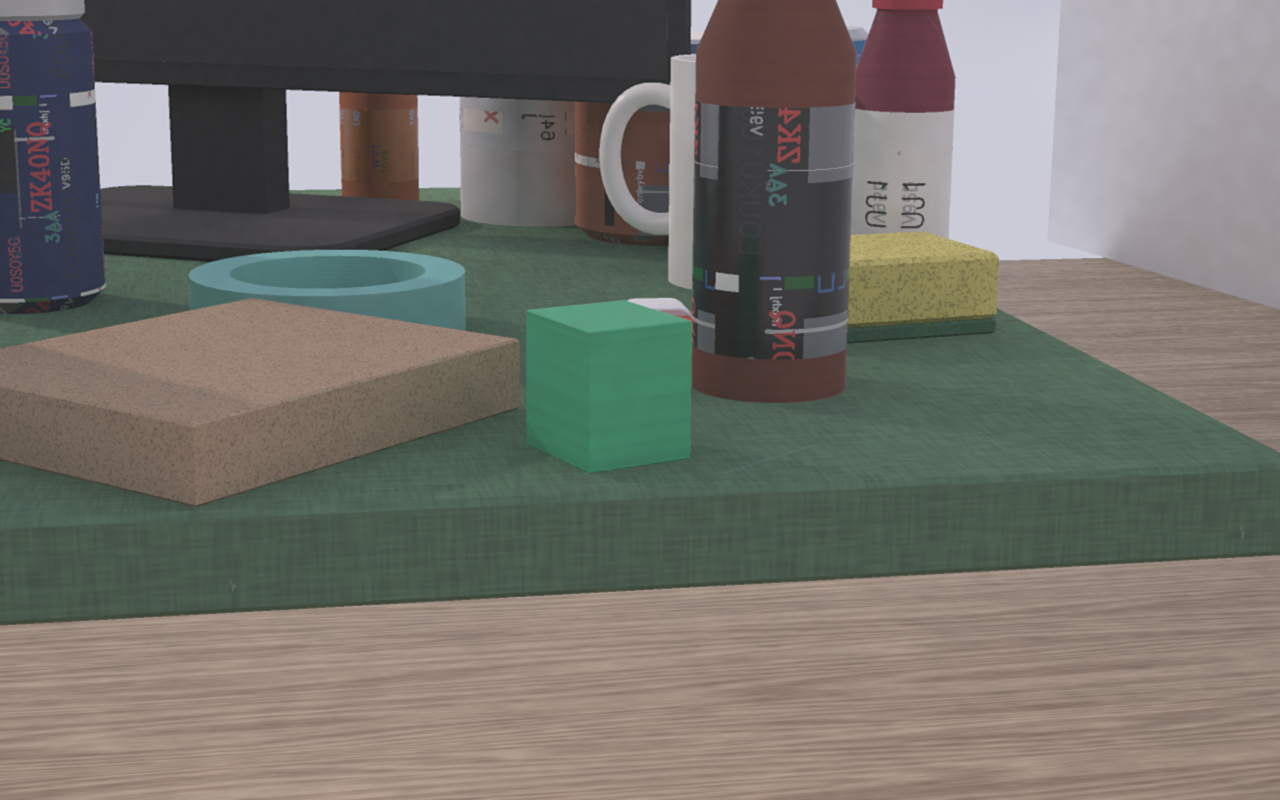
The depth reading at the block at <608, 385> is 23.2 in.
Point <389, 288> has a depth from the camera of 29.6 in.
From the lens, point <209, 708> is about 96.1 in away.
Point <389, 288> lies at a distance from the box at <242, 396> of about 7.0 in.
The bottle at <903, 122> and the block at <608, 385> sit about 11.9 in from each other.
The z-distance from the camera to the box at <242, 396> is 22.9 in.
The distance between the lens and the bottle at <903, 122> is 33.2 in.
